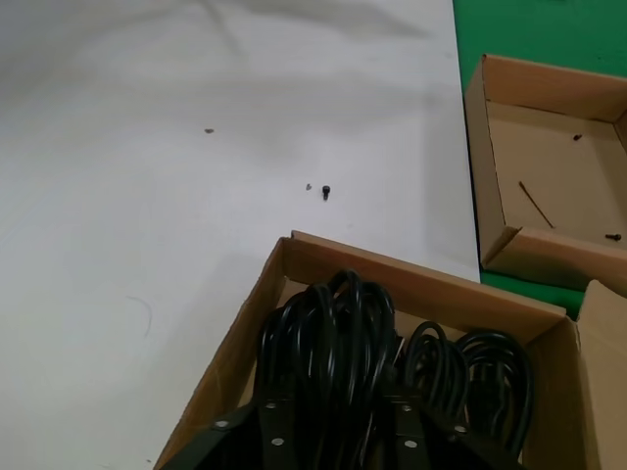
### How far away from the viewer does the spot at (224, 156) sit in inches? Just the number.
13.9

### What is the depth value of the spot at (47, 78) in inches? Just the number.
15.4

### The spot at (43, 242) and the spot at (443, 79): which one is nearer to the camera?
spot at (43, 242)

### Need the farther of the spot at (115, 70) and the spot at (215, 204) from the camera.
spot at (115, 70)

### From this vantage point, how far off is the spot at (258, 91) in inches? Just the number.
16.2

### how far the spot at (443, 79) from the spot at (43, 242)
Report lengths in inches. Just the number.
17.4

### Can you measure the spot at (47, 78) to the spot at (215, 204) in inches? Just the number.
9.7

